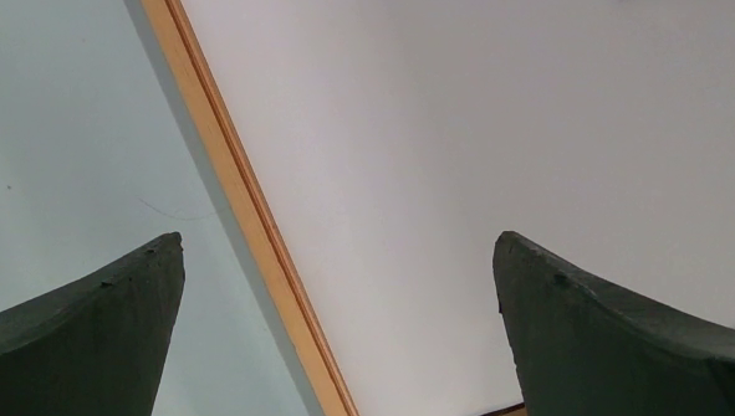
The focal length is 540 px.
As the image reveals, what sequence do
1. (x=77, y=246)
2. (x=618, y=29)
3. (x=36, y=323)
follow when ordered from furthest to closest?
(x=77, y=246)
(x=618, y=29)
(x=36, y=323)

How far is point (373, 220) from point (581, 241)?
13.2cm

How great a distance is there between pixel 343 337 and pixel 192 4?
0.786 ft

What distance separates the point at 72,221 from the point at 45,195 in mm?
26

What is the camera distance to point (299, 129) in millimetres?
341

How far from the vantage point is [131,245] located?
1.183 feet

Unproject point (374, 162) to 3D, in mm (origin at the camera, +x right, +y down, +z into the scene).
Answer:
(4, -30, 343)

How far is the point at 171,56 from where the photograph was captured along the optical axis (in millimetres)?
321

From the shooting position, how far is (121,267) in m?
0.112

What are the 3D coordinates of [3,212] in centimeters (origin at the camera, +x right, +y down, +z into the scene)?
(-25.5, 0.4, 36.0)

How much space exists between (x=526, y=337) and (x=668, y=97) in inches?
10.58

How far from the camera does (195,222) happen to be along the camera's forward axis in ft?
1.168

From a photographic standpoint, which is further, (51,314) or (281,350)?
(281,350)

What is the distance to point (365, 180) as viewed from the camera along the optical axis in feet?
1.132

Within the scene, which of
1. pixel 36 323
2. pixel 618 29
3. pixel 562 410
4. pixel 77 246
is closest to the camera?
pixel 36 323

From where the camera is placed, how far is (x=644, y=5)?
0.320 meters

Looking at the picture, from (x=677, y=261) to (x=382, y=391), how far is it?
0.208 meters

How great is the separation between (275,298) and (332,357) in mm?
56

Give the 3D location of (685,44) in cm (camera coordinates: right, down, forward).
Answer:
(19.1, -9.9, 32.3)

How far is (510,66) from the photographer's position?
1.080 ft

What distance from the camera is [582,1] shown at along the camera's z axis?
32.1 cm

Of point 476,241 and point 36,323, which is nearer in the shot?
point 36,323
